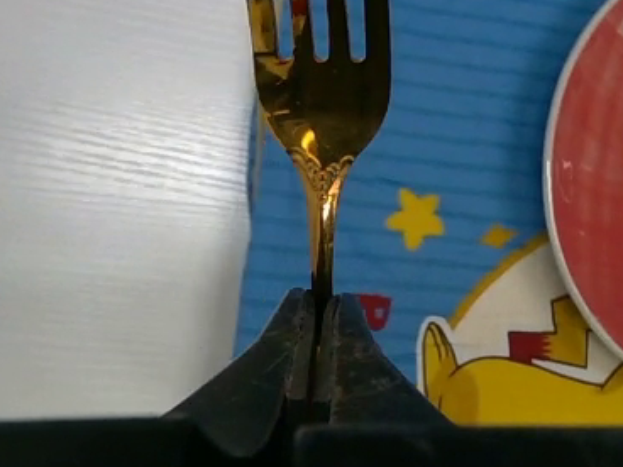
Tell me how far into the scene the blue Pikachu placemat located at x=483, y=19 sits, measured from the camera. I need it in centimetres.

29.5

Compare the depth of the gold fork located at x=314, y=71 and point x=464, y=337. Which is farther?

point x=464, y=337

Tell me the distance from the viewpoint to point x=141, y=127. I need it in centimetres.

29.1

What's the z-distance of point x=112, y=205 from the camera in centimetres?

29.0

